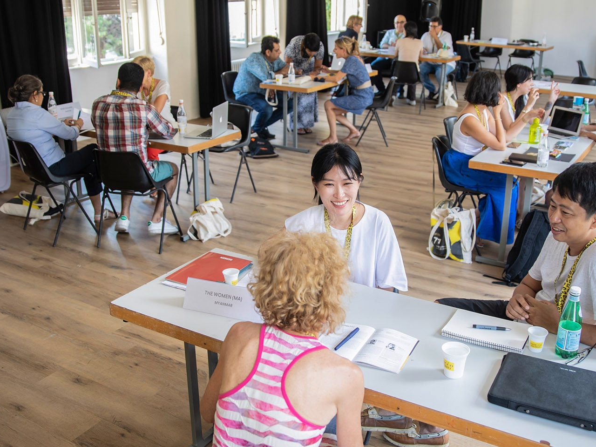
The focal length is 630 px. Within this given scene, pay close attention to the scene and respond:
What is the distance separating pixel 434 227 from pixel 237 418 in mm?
3047

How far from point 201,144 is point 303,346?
10.7 ft

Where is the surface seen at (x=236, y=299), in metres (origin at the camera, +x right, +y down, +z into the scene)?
(-0.21, 0.25, 2.09)

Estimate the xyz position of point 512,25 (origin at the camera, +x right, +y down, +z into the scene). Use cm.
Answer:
(427, -393, 1259)

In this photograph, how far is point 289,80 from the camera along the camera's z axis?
6902 millimetres

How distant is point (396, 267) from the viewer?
8.17 feet

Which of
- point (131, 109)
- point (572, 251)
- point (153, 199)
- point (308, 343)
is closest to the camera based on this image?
point (308, 343)

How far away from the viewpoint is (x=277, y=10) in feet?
32.1

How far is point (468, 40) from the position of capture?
11.3 metres

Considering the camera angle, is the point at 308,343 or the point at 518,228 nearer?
the point at 308,343

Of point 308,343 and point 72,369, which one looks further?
point 72,369

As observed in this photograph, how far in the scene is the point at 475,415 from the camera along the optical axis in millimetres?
1616

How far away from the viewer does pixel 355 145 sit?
7302 millimetres

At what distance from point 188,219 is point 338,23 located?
819 centimetres

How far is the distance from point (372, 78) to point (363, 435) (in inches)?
301

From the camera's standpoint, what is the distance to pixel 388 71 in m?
10.4

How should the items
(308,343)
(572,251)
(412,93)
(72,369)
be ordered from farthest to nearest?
(412,93)
(72,369)
(572,251)
(308,343)

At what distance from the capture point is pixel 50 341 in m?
3.27

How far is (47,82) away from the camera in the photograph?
6293 millimetres

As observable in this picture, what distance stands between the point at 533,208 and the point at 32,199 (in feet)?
11.9

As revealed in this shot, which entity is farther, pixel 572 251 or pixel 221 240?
pixel 221 240

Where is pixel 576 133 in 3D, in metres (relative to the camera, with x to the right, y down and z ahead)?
(2.11, -0.68, 4.80)

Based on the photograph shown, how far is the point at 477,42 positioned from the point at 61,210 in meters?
8.44
